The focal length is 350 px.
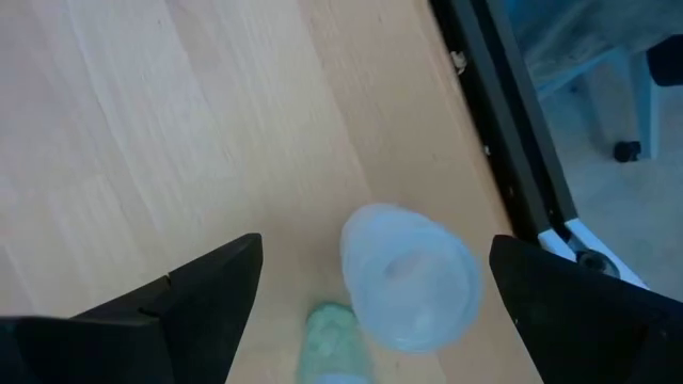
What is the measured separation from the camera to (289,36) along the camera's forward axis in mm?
135

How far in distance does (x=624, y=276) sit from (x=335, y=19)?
14.5cm

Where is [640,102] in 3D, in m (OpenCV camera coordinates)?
(0.816, -0.255, 0.941)

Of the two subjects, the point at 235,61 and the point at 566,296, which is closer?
the point at 566,296

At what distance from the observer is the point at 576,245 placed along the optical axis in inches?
5.46

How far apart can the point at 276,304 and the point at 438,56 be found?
0.120 m

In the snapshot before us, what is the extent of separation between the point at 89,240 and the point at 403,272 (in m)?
0.126

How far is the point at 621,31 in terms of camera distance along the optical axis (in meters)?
0.427

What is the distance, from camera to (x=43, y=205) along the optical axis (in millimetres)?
132

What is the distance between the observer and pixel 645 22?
0.409 m

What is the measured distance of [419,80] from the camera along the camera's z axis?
0.140 m

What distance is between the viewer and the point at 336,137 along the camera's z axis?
0.453 feet

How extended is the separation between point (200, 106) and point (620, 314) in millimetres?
140

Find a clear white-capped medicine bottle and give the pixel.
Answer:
(408, 278)

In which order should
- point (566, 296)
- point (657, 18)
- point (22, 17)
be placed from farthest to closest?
1. point (657, 18)
2. point (22, 17)
3. point (566, 296)

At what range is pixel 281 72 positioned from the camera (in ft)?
0.445

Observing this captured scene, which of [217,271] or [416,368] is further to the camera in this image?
[416,368]

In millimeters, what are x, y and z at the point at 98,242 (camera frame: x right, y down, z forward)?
(-97, 19, 134)
